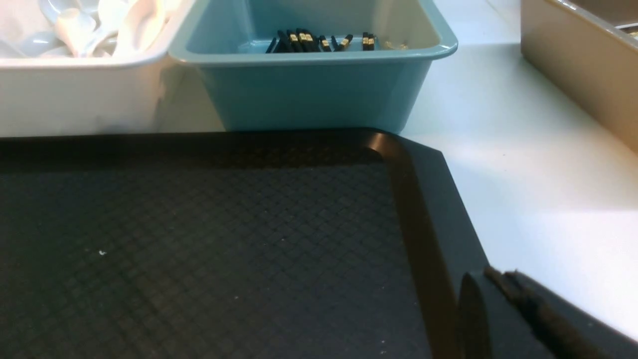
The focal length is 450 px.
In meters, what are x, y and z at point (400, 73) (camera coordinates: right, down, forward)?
(0.058, -0.092, 0.363)

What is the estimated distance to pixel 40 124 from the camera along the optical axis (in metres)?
0.405

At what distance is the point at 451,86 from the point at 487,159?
139 millimetres

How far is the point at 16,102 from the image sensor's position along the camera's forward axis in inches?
15.09

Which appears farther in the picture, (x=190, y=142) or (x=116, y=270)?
(x=190, y=142)

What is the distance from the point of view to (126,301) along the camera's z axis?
275 mm

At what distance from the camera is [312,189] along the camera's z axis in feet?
1.165

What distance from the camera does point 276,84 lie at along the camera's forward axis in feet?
1.209

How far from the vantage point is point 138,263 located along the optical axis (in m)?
0.299

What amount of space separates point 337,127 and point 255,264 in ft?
0.556

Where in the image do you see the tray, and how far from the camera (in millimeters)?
[428, 225], 291 millimeters

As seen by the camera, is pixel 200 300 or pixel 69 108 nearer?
pixel 200 300

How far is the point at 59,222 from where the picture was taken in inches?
13.08

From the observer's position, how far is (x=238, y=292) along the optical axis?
278mm

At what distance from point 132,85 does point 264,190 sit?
14.1 cm

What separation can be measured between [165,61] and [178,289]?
208mm

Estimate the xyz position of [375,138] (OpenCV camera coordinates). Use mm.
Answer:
(41, -43, 394)
